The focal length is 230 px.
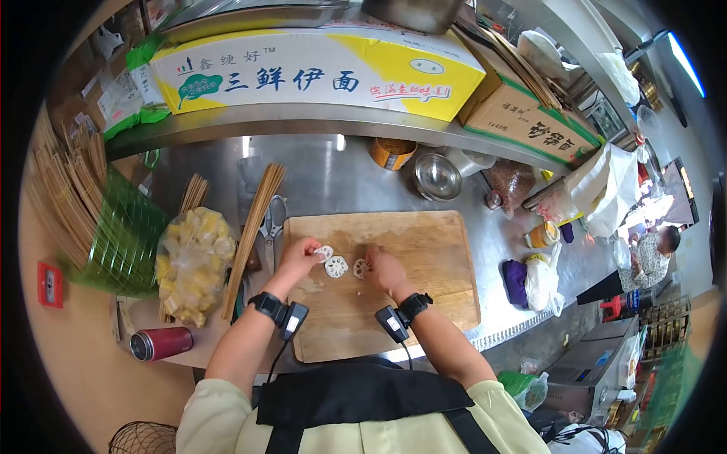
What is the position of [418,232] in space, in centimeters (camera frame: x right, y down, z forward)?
(11.4, 0.0, 57.8)

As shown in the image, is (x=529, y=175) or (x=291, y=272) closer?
(x=291, y=272)

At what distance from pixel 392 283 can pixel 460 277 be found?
0.260 m

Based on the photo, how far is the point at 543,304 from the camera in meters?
0.631

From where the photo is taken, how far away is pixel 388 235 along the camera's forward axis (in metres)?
0.566

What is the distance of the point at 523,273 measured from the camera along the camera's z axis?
0.661 meters

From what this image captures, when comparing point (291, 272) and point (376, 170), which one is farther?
point (376, 170)

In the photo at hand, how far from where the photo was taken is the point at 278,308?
34.2 cm

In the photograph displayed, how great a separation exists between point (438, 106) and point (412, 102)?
0.048 meters

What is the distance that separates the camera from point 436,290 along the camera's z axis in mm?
565

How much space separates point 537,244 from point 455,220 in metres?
0.365

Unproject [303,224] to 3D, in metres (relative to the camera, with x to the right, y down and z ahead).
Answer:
(-0.159, -0.019, 0.521)

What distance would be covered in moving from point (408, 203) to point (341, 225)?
22.7cm

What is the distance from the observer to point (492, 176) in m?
0.735

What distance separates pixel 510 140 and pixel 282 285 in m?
0.544

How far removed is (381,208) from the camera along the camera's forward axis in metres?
0.625

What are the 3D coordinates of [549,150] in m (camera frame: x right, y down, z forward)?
(0.448, -0.209, 0.438)

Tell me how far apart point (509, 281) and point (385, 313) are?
490 millimetres

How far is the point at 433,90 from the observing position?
30.9cm

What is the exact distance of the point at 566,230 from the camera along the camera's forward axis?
2.876 ft
